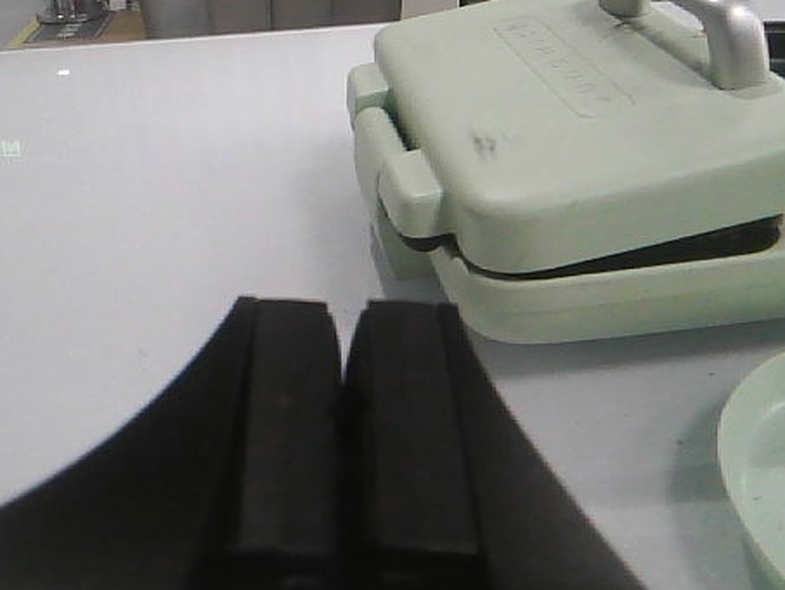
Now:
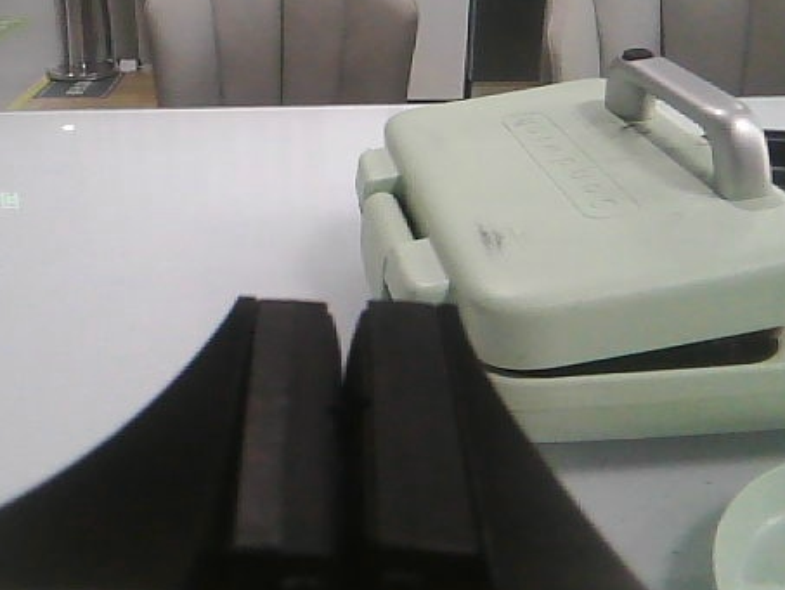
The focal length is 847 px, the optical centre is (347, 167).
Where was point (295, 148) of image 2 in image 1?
[286, 72]
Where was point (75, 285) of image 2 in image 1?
[71, 220]
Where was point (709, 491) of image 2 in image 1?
[712, 382]
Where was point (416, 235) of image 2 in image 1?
[409, 146]
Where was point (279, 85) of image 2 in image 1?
[269, 12]
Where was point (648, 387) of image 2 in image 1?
[648, 283]
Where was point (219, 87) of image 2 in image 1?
[207, 17]
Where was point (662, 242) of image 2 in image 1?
[659, 136]
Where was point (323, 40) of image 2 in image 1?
out of view
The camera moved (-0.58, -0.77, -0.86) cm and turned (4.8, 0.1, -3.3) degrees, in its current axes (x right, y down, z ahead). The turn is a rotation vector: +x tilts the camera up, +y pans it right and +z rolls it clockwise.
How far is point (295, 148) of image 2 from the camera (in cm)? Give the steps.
Same point in image 1: (286, 72)
Lens distortion: small
Corrected for the turn = (286, 72) rotated by (-4.8, -0.1, 3.3) degrees = (288, 140)
Parallax in y = 140 - 148 = -8 px, too small to triangulate
Depth ≈ 80.7 cm
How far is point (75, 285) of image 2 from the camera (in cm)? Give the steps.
Same point in image 1: (71, 220)
Lens distortion: small
Corrected for the turn = (71, 220) rotated by (-4.8, -0.1, 3.3) degrees = (62, 276)
Parallax in x = 62 - 75 = -13 px
Pixels from centre = 62 - 347 = -285 px
Depth = (focal length × move right - pixels from centre × move ahead) / parallax = (847 × (-0.58) - (-285) × (-0.86)) / (-13) = (-491.26 - 245.1) / (-13) = -736.36 / (-13) = 56.6 cm
